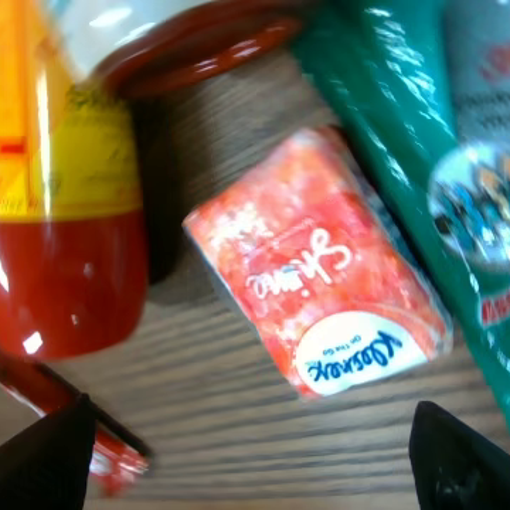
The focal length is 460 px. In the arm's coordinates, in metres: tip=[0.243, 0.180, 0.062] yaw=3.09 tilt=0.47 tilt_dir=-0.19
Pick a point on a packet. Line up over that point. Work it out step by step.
Packet: pixel (336, 299)
Going straight down, the gripper lands at: (324, 321)
Error right in the image: about 0.003 m
Error up in the image: about 0.007 m
Image right, in the arm's axes = (cos(yaw), sin(yaw)) = (cos(3.09), sin(3.09)) = (-0.999, 0.052)
Image up, in the arm's axes = (-sin(yaw), cos(yaw)) = (-0.052, -0.999)
Move = error right * image right + error up * image up = 0.003 * (-0.999, 0.052) + 0.007 * (-0.052, -0.999) = (-0.003, -0.007) m
Goal = tip + move = (0.243, 0.180) + (-0.003, -0.007) = (0.240, 0.173) m
Length of the move = sqrt((-0.003)^2 + (-0.007)^2) = 0.008 m
Already lined up (within 0.02 m)? 0.008 < 0.02, so yes
